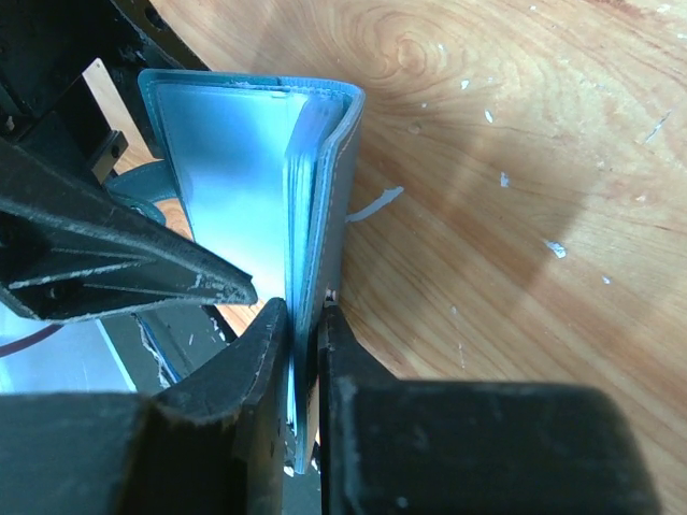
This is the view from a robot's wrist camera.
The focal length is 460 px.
1. How far from the camera would you say the spot at (303,358) is?
(A) 125 millimeters (B) 237 millimeters (C) 449 millimeters
A
2. Please determine whether the spot at (185,22) is closer to the camera than the spot at (419,227).
(A) No (B) Yes
A
3. From the camera's point of view, is the spot at (183,109) more than 90 millimeters away?
(A) Yes (B) No
A
4. In this picture, how far from the camera is the spot at (482,274)?
(A) 155 millimeters (B) 1309 millimeters (C) 642 millimeters (D) 315 millimeters
A
5. Can you tell how far the spot at (437,132) is from the camera?
(A) 161 millimeters (B) 110 millimeters
A
6. Give me the range from the camera to the spot at (380,131).
(A) 53 millimeters (B) 97 millimeters (C) 178 millimeters (D) 327 millimeters
C
